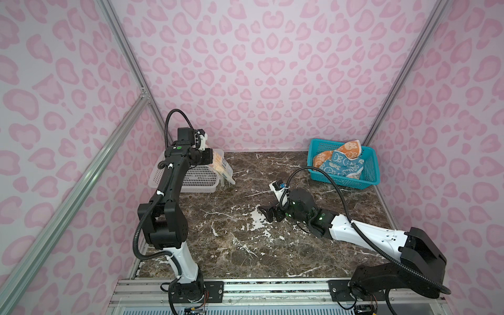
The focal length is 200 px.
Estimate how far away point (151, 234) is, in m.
0.498
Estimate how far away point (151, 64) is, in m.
0.869
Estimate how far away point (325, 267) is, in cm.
80.7
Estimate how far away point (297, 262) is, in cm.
81.8
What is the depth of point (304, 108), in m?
1.045
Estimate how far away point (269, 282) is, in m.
0.781
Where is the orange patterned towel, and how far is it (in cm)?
(351, 149), 109.1 cm
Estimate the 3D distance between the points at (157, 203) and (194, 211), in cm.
52.1
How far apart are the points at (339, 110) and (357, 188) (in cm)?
42.4
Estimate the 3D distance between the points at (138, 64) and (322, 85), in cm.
84.4
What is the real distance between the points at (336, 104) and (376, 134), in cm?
32.2
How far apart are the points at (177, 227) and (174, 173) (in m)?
0.156
